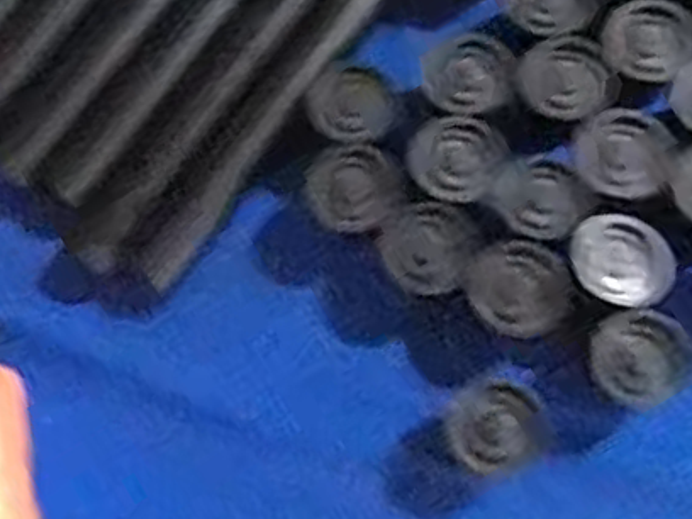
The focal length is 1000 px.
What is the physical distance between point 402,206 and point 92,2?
16.6cm

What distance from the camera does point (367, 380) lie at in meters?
0.402

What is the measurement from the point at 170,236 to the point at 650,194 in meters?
0.190

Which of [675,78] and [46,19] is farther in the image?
[46,19]

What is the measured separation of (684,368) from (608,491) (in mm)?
55

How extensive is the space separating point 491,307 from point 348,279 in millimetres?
63

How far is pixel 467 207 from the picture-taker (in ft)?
1.255

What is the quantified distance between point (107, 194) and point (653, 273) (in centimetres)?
21.7

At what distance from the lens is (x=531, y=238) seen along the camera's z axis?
377mm

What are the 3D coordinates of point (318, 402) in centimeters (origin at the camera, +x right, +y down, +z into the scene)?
(-1.1, 5.7, 40.5)

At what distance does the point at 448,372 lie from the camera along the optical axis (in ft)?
1.283

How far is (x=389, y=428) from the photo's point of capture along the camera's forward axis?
396mm

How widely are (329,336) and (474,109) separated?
0.109m

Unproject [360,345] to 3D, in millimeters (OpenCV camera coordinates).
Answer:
(6, 34, 405)

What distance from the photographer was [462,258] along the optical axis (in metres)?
0.378

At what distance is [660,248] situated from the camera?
368mm

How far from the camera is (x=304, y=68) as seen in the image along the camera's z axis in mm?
412

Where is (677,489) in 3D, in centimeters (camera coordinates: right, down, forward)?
(12.5, 8.6, 37.6)

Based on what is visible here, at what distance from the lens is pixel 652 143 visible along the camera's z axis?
38.0cm
